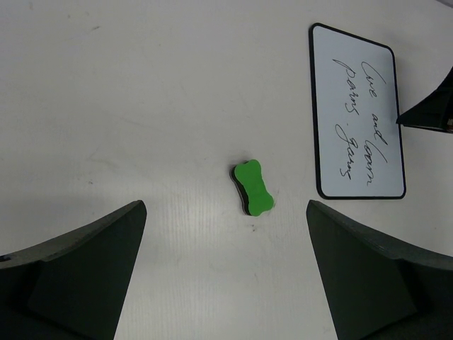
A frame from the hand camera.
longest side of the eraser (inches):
2.7
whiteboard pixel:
[357, 114]
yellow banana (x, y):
can't see any yellow banana
